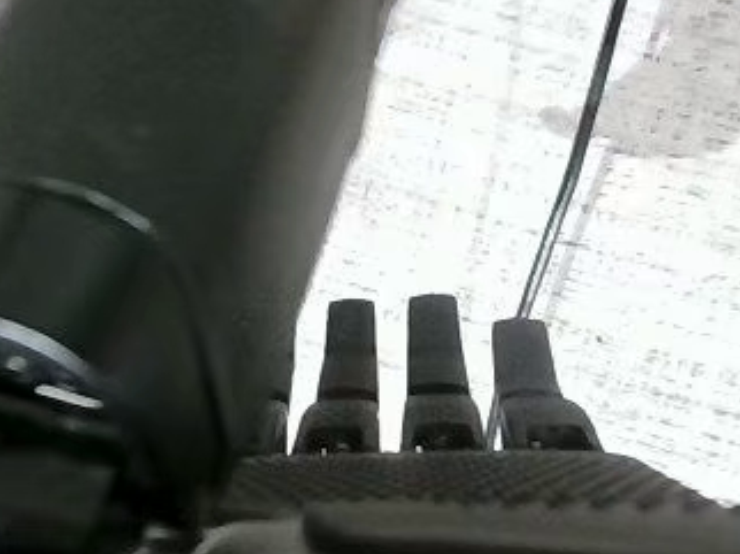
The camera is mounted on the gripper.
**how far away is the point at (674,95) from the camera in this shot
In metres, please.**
0.555 metres

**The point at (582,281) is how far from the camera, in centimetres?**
55.3 centimetres

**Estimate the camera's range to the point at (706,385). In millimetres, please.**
551 millimetres

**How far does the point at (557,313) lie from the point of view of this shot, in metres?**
0.552 metres

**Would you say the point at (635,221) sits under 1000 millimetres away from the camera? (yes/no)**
yes

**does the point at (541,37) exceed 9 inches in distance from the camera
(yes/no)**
yes

